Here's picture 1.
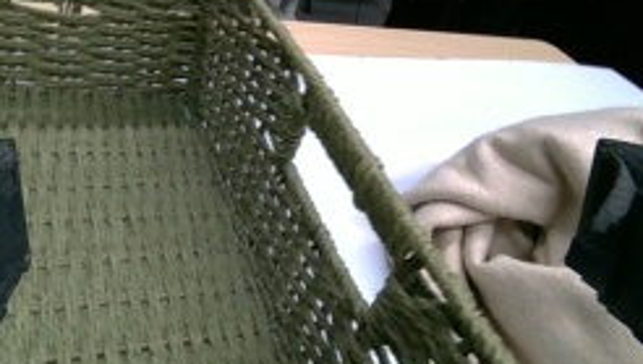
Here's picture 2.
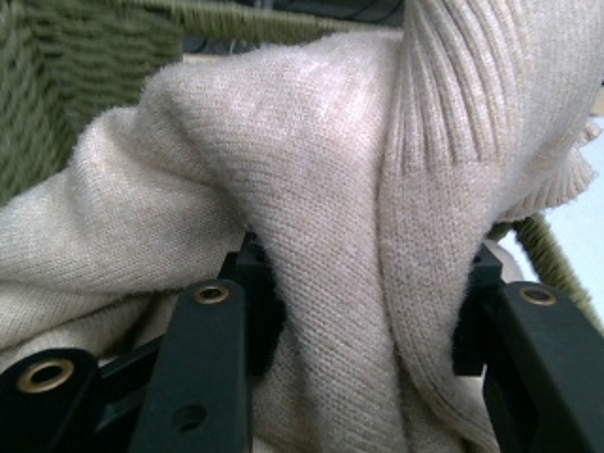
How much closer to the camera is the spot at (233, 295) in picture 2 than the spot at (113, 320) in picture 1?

0.175 meters

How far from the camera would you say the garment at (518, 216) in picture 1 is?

0.331 meters

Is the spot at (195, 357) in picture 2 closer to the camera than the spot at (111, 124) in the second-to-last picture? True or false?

True

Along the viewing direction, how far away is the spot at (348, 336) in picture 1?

0.226 meters

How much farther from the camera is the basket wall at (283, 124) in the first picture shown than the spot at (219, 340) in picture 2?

0.197 meters

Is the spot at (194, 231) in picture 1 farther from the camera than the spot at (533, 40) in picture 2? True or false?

True

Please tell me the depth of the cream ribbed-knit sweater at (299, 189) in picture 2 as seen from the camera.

0.078 meters

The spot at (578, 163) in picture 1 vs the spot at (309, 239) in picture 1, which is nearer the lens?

The spot at (309, 239) in picture 1

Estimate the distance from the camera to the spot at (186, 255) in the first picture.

0.290 meters

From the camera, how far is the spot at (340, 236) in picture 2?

0.077 meters

